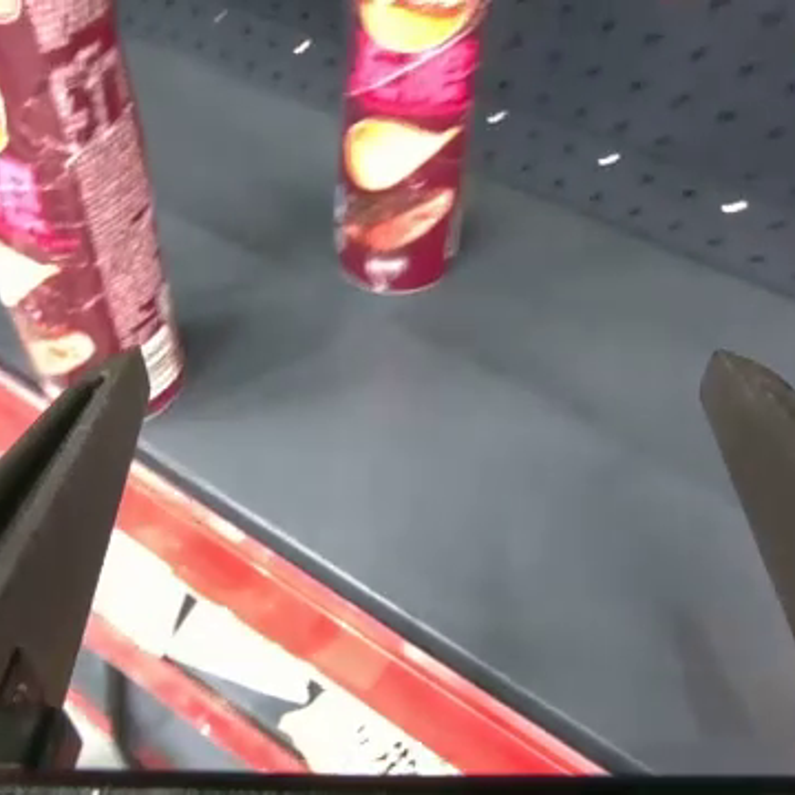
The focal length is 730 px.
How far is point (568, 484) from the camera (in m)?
0.326
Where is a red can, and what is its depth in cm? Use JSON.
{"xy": [416, 45], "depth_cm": 29.2}
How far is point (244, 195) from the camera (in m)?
0.456
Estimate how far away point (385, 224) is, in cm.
36.6
